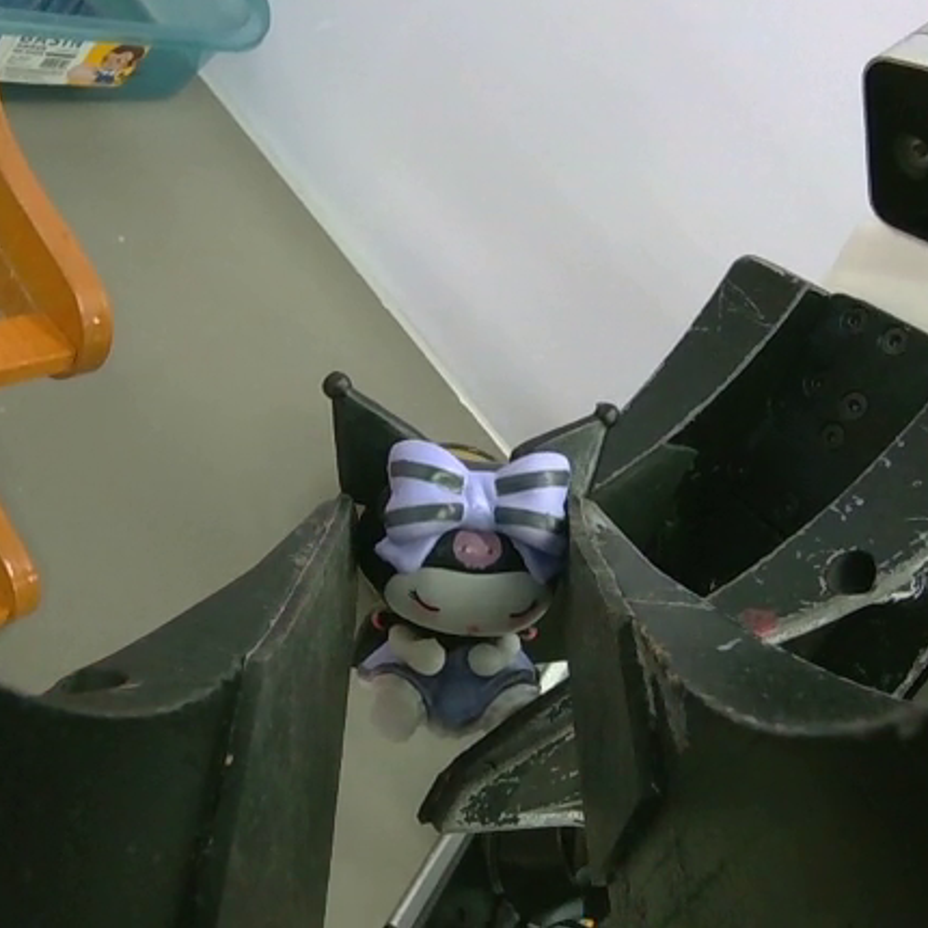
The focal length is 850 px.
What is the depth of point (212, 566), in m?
0.44
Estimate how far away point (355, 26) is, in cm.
64.3
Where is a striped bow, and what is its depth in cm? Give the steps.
Location: (439, 497)
Edges: (386, 504), (565, 519)
Size in the image = sqrt((565 - 386)**2 + (519 - 504)**2) = 180 px
Real size ~ 2.8 cm
Depth = focal length * real size / size in the image = 850 * 2.8 / 180 = 13.2 cm
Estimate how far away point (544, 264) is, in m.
0.65
